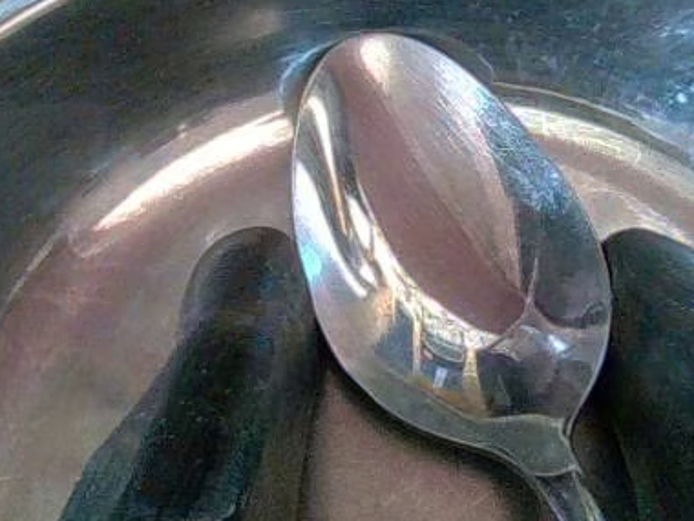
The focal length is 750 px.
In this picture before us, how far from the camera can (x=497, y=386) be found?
89 millimetres

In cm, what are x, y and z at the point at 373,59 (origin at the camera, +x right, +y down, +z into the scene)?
(0.4, -3.0, 11.1)

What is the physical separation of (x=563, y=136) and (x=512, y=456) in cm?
6.1

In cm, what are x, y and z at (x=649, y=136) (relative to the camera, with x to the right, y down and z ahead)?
(5.2, -2.2, 12.3)

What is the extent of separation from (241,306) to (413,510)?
33mm

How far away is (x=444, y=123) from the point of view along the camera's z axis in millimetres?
107

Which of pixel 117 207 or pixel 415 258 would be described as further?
pixel 117 207

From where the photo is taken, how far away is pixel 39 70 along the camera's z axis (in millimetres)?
107

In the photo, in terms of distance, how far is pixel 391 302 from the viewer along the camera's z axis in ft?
0.317

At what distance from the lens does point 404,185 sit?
10.4cm

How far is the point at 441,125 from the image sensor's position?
0.107m

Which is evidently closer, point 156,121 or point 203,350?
point 203,350

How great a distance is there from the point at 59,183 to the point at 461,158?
0.203ft

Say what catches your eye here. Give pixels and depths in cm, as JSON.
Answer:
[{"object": "spoon", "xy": [452, 244], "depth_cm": 9.9}, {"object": "bowl", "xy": [41, 8], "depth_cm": 10.7}]

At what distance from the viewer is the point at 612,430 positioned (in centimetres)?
8.8

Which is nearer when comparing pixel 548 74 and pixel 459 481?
pixel 459 481

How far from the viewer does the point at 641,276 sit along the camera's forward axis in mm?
88

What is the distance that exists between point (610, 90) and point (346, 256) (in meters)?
0.060
